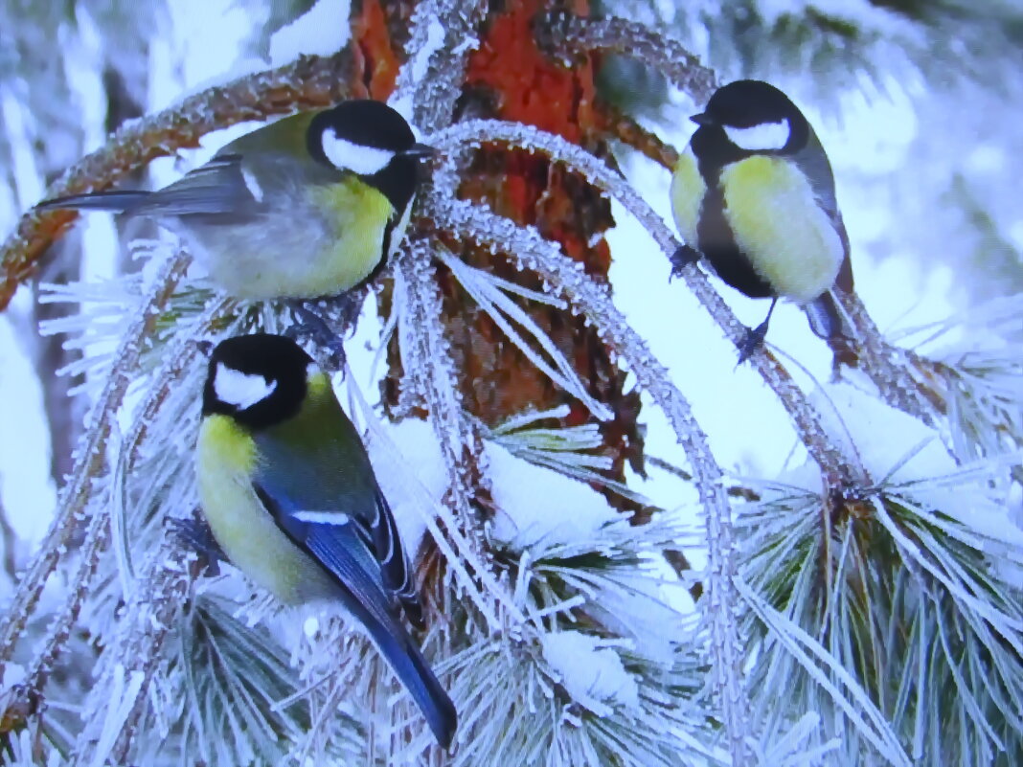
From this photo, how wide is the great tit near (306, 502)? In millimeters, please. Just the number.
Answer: 49
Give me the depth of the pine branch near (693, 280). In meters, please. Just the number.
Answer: 0.452
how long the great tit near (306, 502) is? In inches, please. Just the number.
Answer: 5.3
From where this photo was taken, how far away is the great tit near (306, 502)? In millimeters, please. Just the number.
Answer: 448
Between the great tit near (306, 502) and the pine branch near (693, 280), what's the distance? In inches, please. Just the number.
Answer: 5.1
